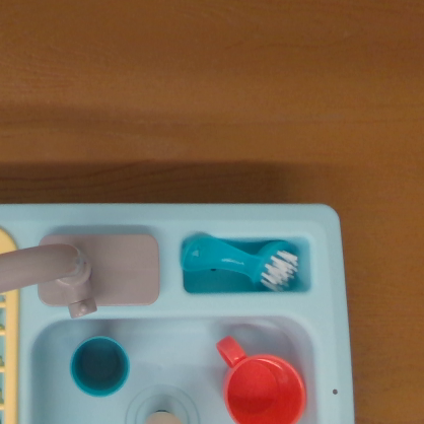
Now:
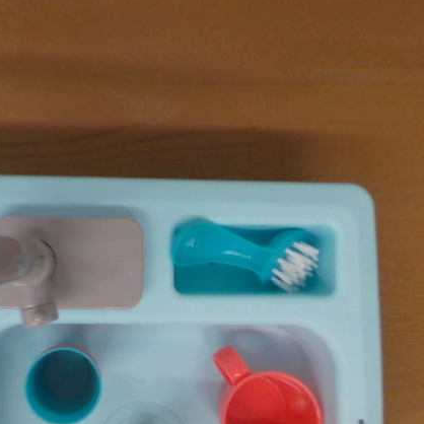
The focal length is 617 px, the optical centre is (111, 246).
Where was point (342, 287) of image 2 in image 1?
[316, 285]
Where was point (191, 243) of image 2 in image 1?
[196, 253]
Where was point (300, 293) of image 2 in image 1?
[284, 291]
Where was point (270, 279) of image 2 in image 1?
[259, 281]
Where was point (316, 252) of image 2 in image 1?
[296, 258]
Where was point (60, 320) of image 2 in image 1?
[96, 313]
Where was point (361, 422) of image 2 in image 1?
[335, 391]
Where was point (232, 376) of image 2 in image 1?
[232, 360]
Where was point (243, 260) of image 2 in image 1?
[238, 266]
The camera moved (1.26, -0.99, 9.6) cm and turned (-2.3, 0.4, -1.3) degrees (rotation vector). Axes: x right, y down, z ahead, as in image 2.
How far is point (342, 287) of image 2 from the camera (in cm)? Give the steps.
Match in image 1: (316, 285)
Lens distortion: small
Without the rotation = (316, 285) rotated by (2.3, -0.4, 1.3) degrees = (310, 265)
Shift in x = 310 - 342 = -32 px
Pixels from centre = 310 - 111 = 199 px
Depth = (focal length · move right - pixels from centre · move ahead) / shift = (617 · 1.26 - 199 · 9.6) / (-32) = (777.42 - 1910.4) / (-32) = -1132.98 / (-32) = 35.4 cm
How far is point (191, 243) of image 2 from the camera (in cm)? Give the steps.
Match in image 1: (196, 253)
Lens distortion: small
Without the rotation = (196, 253) rotated by (2.3, -0.4, 1.3) degrees = (192, 230)
Shift in y = 230 - 243 = -13 px
Pixels from centre = 230 - 246 = -16 px
Depth = (focal length · move down - pixels from centre · move ahead) / shift = (617 · (-0.99) - (-16) · 9.6) / (-13) = (-610.83 - (-153.6)) / (-13) = -457.23 / (-13) = 35.2 cm
